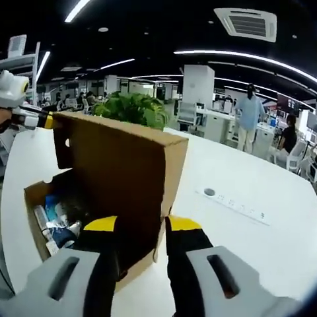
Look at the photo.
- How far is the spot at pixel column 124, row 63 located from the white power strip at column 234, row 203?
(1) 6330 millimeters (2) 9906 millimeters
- (1)
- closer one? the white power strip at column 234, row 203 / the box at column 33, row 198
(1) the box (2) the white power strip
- (1)
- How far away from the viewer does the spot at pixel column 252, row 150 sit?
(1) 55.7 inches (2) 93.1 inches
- (2)
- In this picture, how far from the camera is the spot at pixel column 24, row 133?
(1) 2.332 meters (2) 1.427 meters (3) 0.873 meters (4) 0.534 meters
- (3)
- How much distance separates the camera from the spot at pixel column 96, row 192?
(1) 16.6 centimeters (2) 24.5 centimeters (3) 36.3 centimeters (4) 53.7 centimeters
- (2)
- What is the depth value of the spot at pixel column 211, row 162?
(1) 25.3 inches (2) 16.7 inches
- (1)
